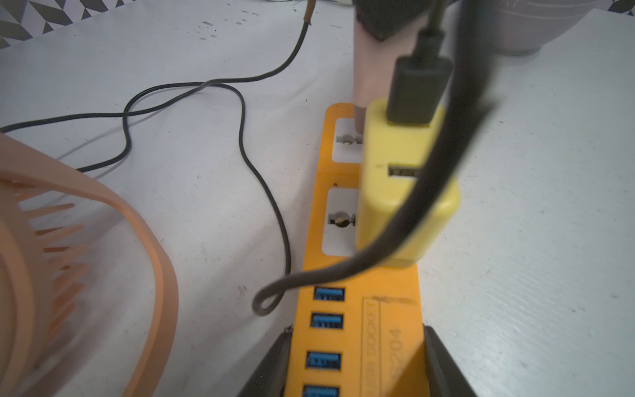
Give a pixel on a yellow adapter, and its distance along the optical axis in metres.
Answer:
(396,192), 0.067 metres

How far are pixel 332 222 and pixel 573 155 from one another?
19.3cm

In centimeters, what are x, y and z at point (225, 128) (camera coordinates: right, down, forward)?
(-8.4, -5.9, 19.0)

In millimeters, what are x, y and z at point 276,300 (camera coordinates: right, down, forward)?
(-25, 49, 120)

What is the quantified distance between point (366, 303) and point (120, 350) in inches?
4.95

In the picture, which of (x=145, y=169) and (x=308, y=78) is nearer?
(x=145, y=169)

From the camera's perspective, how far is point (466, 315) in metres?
0.12

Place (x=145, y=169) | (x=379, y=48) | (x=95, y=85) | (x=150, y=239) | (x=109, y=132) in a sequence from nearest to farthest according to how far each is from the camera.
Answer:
1. (x=379, y=48)
2. (x=150, y=239)
3. (x=145, y=169)
4. (x=109, y=132)
5. (x=95, y=85)

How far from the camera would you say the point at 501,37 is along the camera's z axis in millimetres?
216

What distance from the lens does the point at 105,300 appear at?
124 mm

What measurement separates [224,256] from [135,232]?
0.06 metres

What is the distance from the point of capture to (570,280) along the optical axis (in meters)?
0.12

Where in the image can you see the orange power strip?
[358, 336]

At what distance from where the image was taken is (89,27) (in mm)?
304

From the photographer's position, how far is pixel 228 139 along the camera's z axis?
184 millimetres

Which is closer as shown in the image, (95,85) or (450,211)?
(450,211)

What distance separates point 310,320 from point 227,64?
0.26 m

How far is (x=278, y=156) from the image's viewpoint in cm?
17.2

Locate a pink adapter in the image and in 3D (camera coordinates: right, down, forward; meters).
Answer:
[369,75], at (0.021, -0.054, 0.100)

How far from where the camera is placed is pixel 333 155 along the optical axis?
13.7cm
